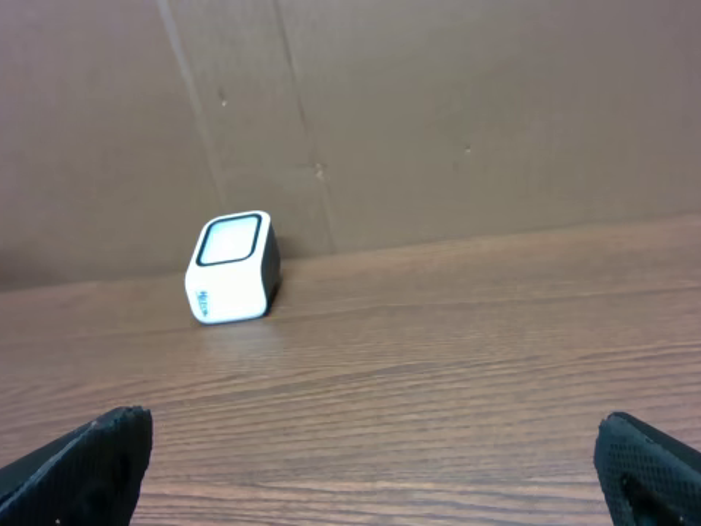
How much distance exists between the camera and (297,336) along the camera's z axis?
1.609ft

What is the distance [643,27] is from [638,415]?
40.8 cm

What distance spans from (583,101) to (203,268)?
470 millimetres

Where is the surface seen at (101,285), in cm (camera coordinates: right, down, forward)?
(-38.1, 3.5, 74.2)

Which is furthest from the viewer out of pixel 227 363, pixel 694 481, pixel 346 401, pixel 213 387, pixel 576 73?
pixel 576 73

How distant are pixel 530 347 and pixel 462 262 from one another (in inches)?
7.20

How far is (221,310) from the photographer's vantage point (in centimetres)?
54.1

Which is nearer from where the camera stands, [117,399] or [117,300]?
[117,399]

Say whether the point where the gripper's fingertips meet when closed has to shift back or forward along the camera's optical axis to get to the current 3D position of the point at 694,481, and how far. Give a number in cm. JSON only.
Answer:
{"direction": "back", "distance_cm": 3.0}

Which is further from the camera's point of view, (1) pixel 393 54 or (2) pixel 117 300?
(2) pixel 117 300

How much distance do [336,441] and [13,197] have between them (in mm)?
689

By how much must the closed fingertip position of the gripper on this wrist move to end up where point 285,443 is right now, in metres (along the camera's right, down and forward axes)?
(-0.053, 0.101, 0.264)

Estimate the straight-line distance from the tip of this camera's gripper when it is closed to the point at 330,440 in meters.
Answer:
0.27

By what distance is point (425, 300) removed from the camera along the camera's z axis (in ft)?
1.64

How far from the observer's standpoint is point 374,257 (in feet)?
2.04

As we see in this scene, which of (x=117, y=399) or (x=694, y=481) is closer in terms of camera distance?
(x=694, y=481)

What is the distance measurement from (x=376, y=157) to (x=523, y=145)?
7.08 inches

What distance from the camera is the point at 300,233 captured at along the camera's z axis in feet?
2.19

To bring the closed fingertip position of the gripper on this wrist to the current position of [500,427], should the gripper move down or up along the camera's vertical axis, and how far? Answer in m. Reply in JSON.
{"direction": "down", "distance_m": 0.080}

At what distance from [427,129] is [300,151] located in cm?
16.5

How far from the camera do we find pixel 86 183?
0.71 metres

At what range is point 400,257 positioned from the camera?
607 millimetres

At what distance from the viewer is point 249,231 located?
0.57 meters

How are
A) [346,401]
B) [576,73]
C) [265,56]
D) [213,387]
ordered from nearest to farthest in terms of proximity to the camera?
[346,401] < [213,387] < [576,73] < [265,56]

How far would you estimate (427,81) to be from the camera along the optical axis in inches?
21.55

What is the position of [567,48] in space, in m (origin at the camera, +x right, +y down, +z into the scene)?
(0.238, -0.234, 0.504)

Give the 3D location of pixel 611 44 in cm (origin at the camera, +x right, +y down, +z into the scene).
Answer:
(28.2, -23.6, 49.3)
